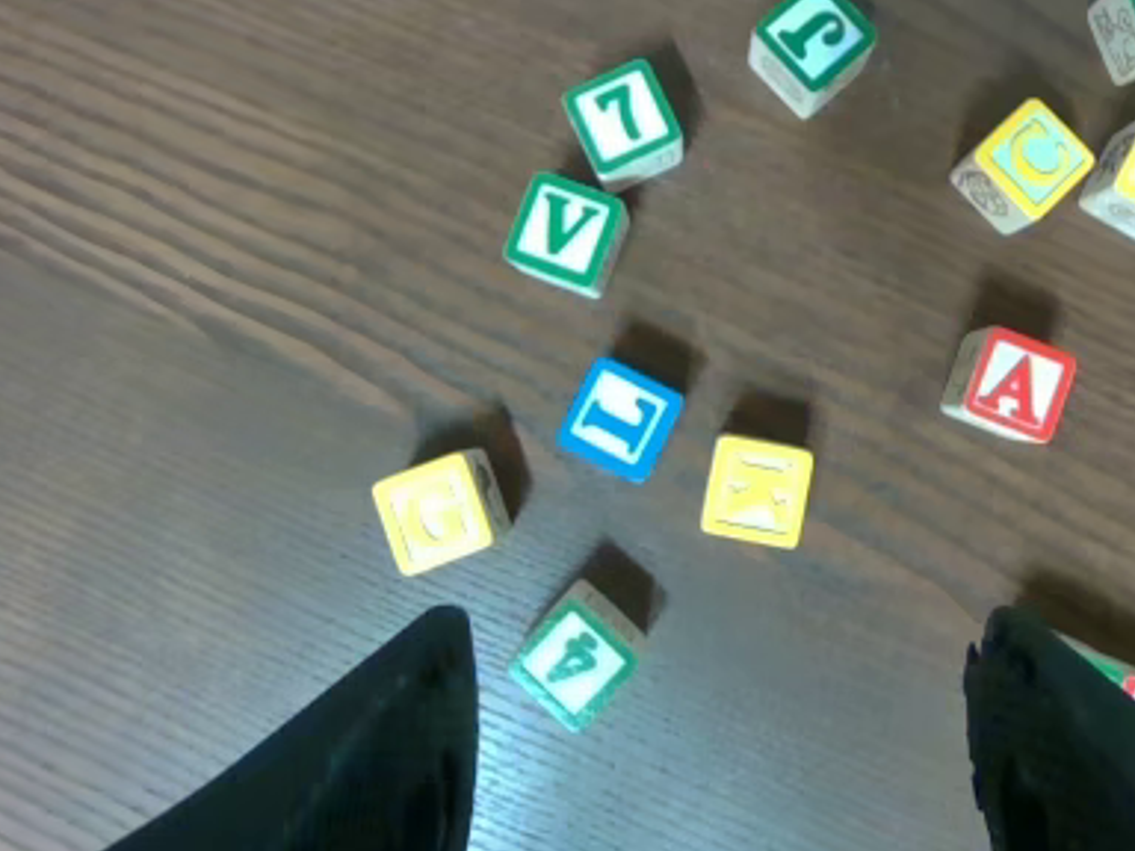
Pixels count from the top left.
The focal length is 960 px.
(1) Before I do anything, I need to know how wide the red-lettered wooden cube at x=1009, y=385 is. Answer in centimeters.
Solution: 3.4 centimeters
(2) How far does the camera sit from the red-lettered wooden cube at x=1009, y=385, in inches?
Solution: 11.8 inches
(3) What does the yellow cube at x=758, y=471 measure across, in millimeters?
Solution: 30 millimeters
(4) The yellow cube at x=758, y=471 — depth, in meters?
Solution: 0.296 meters
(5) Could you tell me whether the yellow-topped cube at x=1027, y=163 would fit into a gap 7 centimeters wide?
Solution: Yes
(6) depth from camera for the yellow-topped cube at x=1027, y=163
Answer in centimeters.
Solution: 30.5 centimeters
